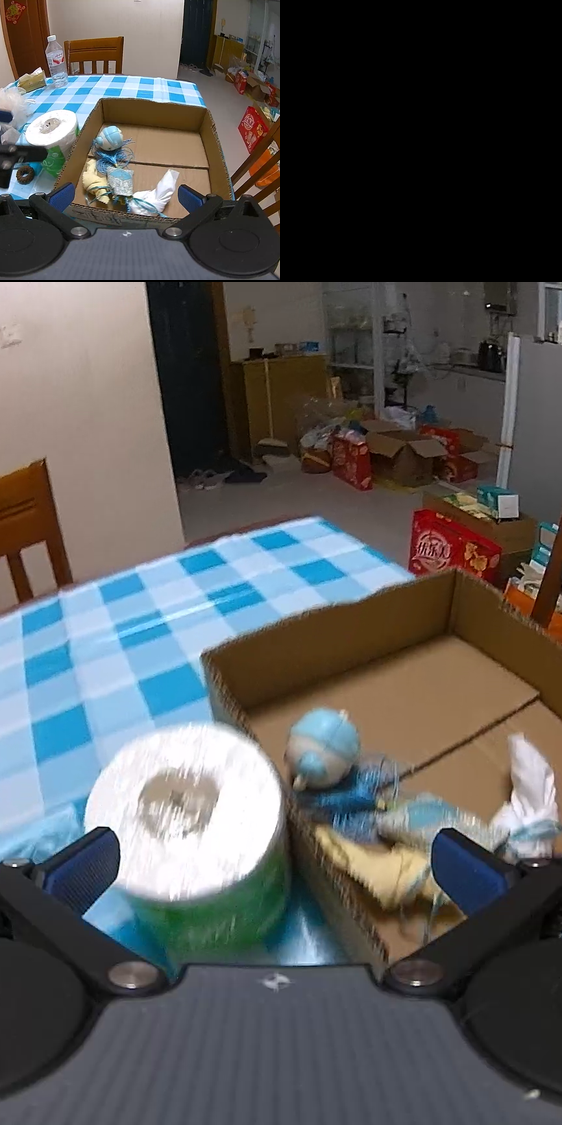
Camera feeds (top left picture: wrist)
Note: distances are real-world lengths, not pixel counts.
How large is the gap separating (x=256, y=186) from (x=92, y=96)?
144.2 centimetres

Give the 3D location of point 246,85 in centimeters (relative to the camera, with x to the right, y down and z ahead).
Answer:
(199.1, -101.4, 236.0)

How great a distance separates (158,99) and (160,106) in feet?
0.553

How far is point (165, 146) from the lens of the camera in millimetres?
336

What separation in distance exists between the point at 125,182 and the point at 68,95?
0.428m

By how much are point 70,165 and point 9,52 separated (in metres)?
1.721

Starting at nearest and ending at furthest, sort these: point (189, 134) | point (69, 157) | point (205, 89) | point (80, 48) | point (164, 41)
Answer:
point (69, 157) → point (189, 134) → point (80, 48) → point (164, 41) → point (205, 89)

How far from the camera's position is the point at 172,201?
24.9cm

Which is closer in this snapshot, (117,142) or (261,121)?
(117,142)

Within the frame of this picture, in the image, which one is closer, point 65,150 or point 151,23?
point 65,150

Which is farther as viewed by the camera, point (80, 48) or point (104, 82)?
point (80, 48)

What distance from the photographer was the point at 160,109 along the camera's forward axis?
35.2cm

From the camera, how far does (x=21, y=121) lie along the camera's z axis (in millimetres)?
373

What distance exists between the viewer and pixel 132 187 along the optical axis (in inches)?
9.50

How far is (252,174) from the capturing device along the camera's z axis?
1151 millimetres

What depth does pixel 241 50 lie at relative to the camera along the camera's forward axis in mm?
2611

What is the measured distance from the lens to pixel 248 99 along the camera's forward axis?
2.278 metres

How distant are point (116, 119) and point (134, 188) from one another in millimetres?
182

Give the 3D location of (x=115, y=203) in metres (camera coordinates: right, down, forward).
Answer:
(-0.039, 0.102, 0.241)

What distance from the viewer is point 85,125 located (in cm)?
28.4

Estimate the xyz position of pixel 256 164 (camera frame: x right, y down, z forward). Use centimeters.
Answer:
(105.2, 19.7, 114.3)

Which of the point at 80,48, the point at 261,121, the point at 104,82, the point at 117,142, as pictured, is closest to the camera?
the point at 117,142

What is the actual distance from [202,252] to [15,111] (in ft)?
1.586
